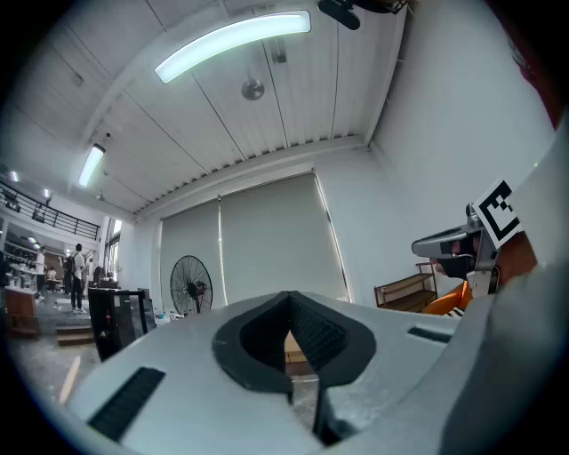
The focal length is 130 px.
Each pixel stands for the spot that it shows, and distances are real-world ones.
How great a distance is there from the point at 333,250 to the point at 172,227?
317.1cm

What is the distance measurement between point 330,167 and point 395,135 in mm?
1049

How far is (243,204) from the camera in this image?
2182 mm

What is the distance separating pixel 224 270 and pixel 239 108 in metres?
2.22

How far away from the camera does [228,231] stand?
6.869 ft

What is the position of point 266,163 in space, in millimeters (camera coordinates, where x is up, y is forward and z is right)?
(949, 1987, -304)

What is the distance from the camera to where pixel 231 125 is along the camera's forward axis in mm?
1437

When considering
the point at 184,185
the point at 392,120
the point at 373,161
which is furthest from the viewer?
the point at 184,185

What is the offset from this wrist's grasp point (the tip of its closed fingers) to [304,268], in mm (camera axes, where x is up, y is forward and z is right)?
(-540, 1623, 243)

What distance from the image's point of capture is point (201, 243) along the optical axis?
83.76 inches

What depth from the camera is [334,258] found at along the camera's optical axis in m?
1.70

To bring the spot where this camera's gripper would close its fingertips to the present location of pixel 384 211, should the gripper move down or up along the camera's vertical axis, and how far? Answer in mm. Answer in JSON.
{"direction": "up", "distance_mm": 234}

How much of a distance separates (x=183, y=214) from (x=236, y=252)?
1573mm

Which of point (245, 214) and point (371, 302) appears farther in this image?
point (245, 214)

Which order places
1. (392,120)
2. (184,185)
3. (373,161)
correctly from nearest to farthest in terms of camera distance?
(392,120) → (373,161) → (184,185)

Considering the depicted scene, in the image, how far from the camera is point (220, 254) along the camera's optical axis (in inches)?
78.77

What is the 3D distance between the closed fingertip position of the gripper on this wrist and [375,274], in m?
1.73

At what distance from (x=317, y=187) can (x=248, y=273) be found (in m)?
1.67

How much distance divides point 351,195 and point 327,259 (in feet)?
3.05

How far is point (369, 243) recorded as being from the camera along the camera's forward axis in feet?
4.89

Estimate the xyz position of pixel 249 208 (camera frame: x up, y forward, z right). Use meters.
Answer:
(0.263, 2.138, -0.591)

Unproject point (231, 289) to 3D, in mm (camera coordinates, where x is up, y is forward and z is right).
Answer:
(-970, 1815, -807)

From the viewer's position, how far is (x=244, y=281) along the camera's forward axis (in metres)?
1.82

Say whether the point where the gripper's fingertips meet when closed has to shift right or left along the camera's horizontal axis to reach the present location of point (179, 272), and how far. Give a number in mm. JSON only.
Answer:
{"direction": "left", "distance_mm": 1242}

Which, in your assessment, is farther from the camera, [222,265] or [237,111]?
[222,265]

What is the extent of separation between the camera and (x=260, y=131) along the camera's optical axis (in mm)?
1617

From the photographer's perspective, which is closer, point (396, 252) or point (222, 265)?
point (396, 252)
